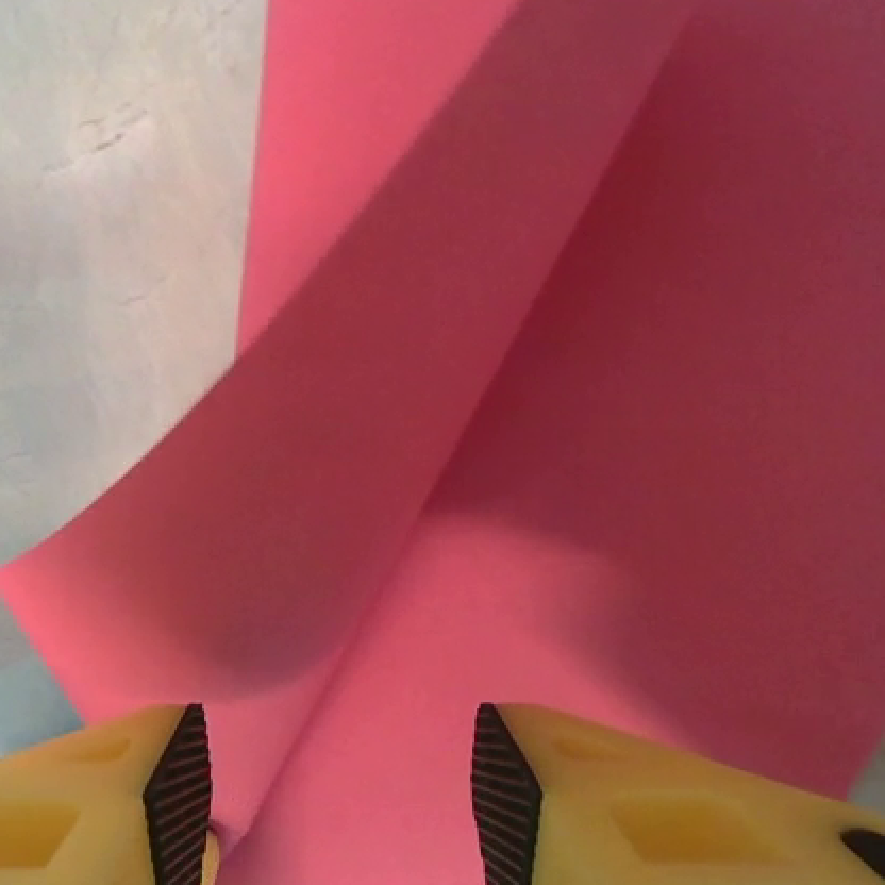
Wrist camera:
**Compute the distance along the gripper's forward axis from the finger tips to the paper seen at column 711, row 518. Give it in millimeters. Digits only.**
7

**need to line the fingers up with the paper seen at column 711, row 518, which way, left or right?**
right

